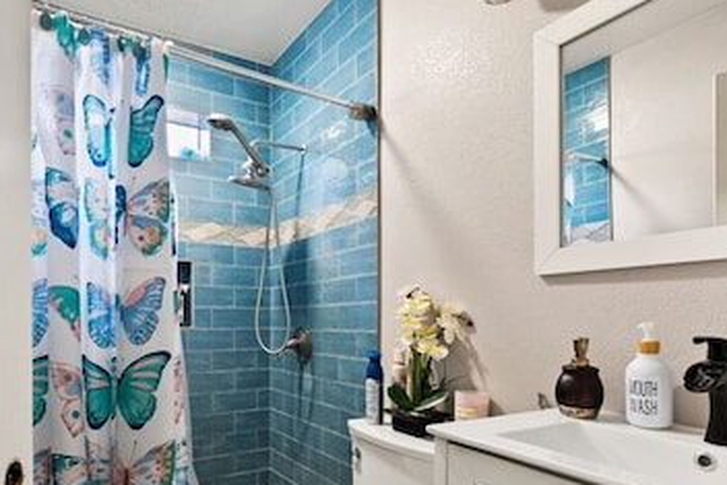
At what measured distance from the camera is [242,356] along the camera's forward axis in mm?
2293

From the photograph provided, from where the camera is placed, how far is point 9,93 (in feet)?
1.94

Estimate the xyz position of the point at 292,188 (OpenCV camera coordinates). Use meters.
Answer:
(-0.35, -0.23, 2.31)

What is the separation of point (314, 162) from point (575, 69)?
112 cm

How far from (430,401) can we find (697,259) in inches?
26.0

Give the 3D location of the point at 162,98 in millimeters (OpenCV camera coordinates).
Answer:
(-626, -432, 1489)

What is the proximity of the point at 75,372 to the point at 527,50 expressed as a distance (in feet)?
4.70

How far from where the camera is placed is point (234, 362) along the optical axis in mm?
2263

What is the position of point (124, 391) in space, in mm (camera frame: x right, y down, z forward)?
(-688, 427, 1281)

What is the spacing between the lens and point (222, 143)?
92.6 inches

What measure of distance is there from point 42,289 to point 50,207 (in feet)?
0.75

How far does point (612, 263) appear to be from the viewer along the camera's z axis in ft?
3.70

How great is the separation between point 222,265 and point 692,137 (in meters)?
1.78

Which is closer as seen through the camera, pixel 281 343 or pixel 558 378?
pixel 558 378

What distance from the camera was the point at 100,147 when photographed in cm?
137

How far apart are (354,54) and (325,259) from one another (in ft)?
2.56

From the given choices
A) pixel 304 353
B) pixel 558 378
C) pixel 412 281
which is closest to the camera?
pixel 558 378

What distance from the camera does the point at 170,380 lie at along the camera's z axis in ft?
4.35

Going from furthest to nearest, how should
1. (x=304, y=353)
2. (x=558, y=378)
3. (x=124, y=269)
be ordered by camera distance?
(x=304, y=353), (x=124, y=269), (x=558, y=378)

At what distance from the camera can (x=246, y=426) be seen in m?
2.25

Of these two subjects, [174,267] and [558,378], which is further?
[174,267]

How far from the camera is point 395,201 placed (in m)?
1.74

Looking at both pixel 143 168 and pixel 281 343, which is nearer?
pixel 143 168
